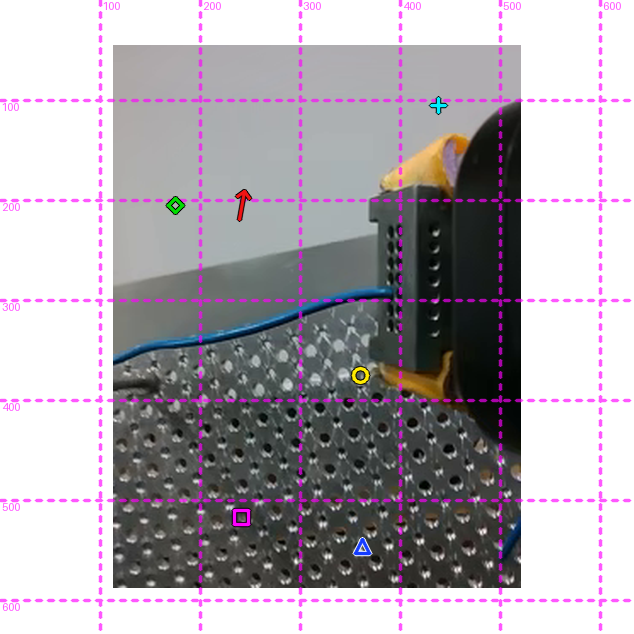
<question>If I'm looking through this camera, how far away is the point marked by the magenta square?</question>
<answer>Around 13.8 in</answer>
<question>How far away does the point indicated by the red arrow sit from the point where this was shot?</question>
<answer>Around 14.7 in</answer>
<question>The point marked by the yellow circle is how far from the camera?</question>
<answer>Around 13.6 in</answer>
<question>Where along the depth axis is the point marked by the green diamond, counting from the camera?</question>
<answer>Around 14.9 in</answer>
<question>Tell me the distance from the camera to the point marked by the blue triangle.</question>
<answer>Around 13.3 in</answer>
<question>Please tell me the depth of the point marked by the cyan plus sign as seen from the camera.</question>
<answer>Around 14.2 in</answer>
